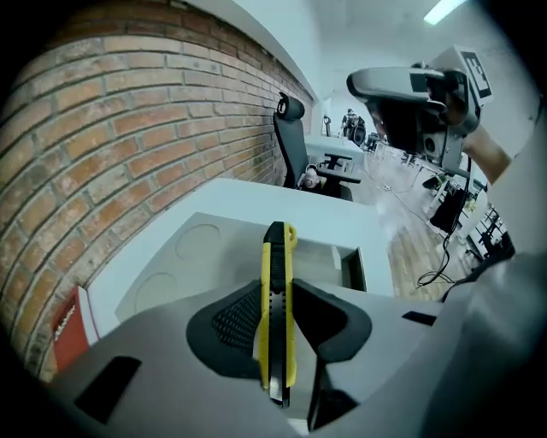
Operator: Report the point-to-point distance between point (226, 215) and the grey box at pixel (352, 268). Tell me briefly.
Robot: Around 0.296 meters.
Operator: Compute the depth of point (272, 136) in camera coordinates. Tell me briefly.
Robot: Depth: 0.852 meters.
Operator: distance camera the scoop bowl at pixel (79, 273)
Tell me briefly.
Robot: I can't find the scoop bowl in this picture.
